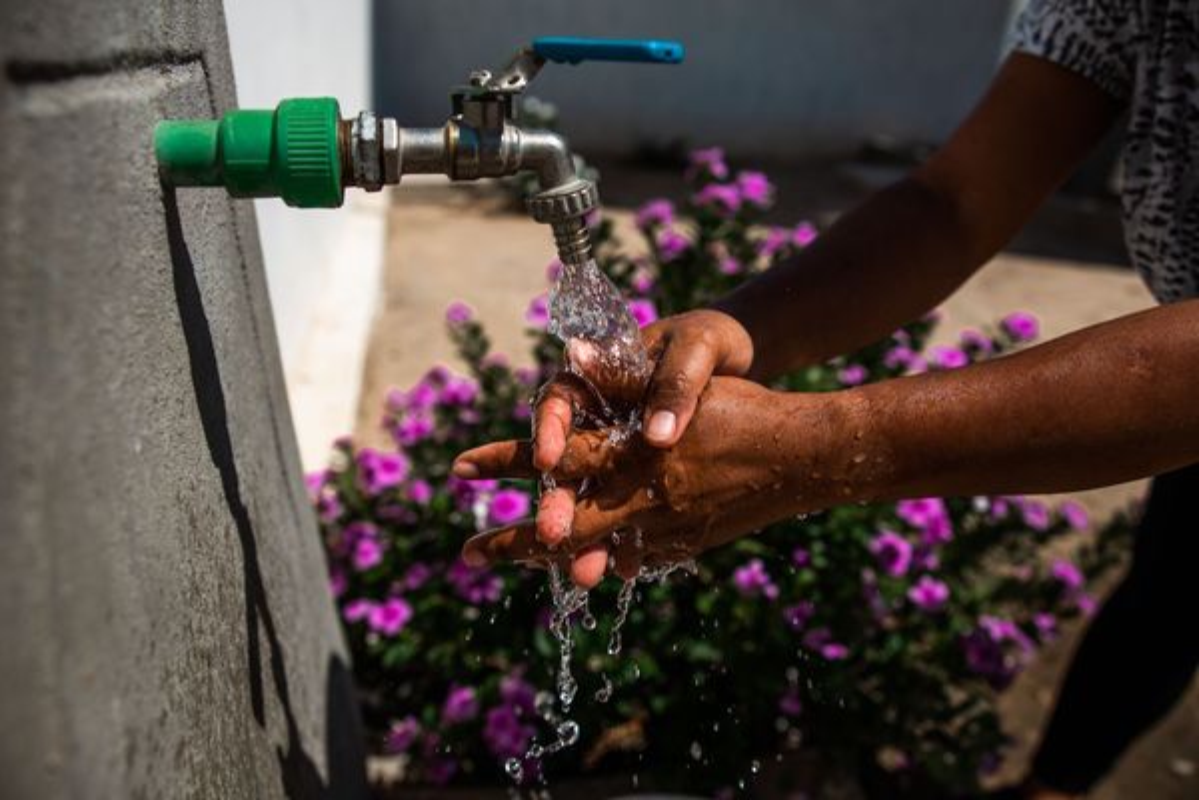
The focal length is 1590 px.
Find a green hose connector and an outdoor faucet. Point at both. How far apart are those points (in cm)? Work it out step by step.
Green hose connector: at (258, 153), depth ≈ 70.6 cm
Outdoor faucet: at (390, 153), depth ≈ 73.4 cm
Gap in the image plane ≈ 5.5 cm
Depth gap = 73.4 - 70.6 = 2.8 cm
Total distance = sqrt(gap in the image plane^2 + depth gap^2) = sqrt(5.5^2 + 2.8^2) = 6.2 cm
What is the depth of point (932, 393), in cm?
80.3
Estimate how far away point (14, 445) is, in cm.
57.8
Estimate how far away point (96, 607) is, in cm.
61.7
